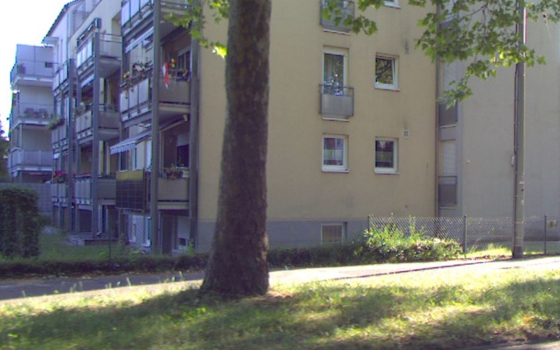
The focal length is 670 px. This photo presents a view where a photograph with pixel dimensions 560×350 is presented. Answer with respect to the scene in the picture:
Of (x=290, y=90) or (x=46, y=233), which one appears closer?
(x=290, y=90)

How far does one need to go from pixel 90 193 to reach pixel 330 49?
11434 millimetres

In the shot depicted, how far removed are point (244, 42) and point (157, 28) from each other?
603 inches

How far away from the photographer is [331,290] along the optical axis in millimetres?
8326

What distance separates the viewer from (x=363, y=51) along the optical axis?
2229cm

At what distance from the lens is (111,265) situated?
13.8m

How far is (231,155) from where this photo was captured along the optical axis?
7.97 meters

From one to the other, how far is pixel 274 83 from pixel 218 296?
13.7 metres

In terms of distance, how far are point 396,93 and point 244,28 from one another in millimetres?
15749

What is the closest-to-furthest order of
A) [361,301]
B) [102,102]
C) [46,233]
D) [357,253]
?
[361,301], [357,253], [102,102], [46,233]

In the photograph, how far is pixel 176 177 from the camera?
19.8 meters

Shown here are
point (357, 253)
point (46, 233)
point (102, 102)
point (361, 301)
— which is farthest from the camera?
point (46, 233)

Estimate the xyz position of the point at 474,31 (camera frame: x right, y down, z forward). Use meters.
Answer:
(3.07, -2.17, 10.43)

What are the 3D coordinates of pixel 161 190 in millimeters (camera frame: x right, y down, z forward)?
(-3349, 431, 19605)

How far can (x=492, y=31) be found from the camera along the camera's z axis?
10.5m

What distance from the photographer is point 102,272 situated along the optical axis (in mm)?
13221

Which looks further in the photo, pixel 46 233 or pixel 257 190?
pixel 46 233

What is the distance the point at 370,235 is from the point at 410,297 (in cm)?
851

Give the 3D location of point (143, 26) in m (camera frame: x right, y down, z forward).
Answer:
(-3.97, -4.19, 20.25)

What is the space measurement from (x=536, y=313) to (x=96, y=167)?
28.4 metres

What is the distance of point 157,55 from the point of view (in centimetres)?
2352

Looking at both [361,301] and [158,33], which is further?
[158,33]

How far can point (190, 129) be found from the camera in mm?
19913
